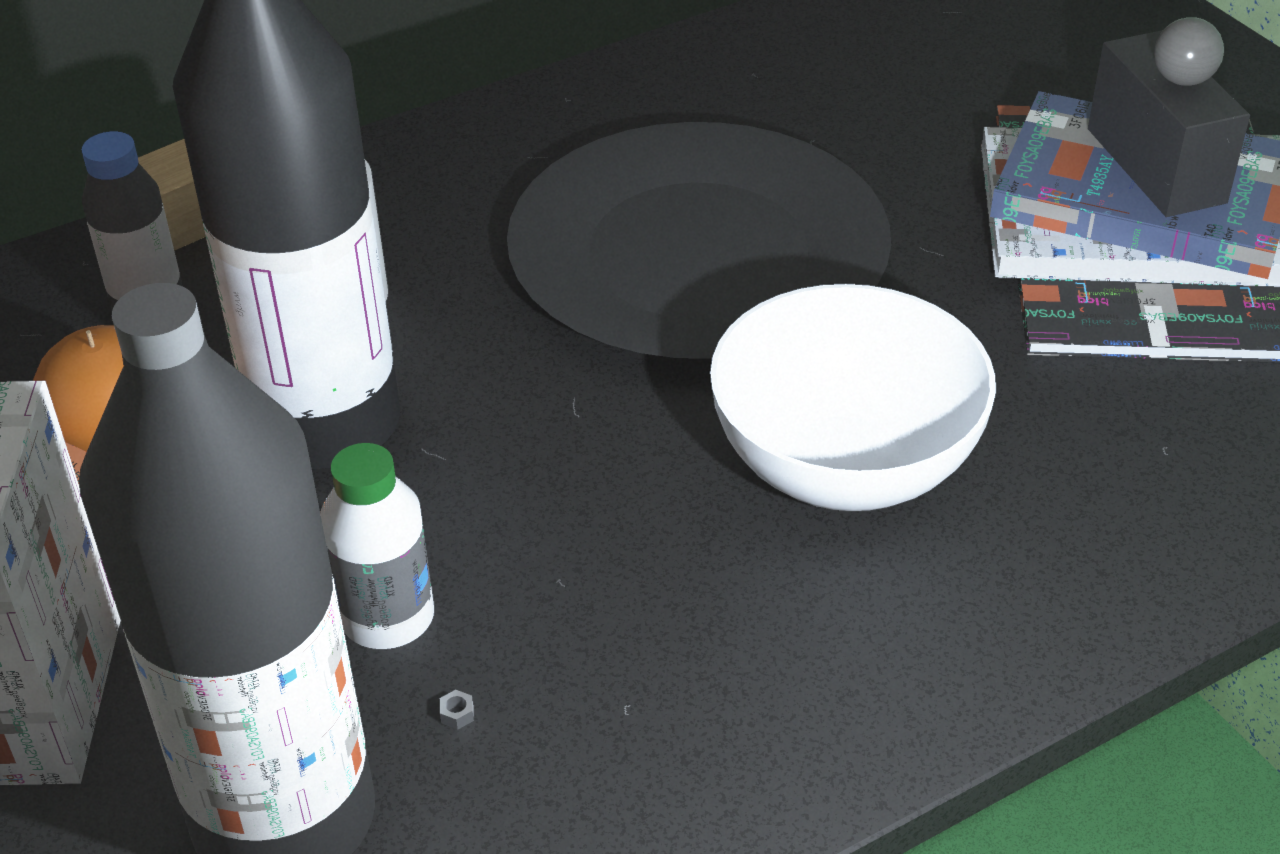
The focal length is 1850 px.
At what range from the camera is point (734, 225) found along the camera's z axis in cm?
119.6

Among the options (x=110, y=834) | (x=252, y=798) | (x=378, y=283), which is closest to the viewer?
(x=252, y=798)

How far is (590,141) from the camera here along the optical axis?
1274mm

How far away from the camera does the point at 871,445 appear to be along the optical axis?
41.24 inches

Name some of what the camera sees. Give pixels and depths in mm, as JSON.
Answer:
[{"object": "plate", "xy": [690, 232], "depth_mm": 1192}, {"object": "bowl", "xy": [851, 394], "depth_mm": 1072}]

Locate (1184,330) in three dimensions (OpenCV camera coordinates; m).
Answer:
(0.326, -0.058, 1.106)

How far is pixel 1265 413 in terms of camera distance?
3.502ft

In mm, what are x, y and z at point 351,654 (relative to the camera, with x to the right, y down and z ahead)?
(-148, 117, 948)

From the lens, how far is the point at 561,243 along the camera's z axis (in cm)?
117.6

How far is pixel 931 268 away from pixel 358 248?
388mm

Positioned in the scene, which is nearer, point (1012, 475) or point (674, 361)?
point (1012, 475)

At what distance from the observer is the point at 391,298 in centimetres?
115.4

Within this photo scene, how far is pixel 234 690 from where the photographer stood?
74.8 centimetres

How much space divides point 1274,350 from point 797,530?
31.9cm

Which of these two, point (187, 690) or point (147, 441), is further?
point (187, 690)

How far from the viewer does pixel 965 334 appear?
3.366ft

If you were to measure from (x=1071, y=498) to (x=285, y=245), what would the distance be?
0.446 metres

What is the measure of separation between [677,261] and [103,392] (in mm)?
368
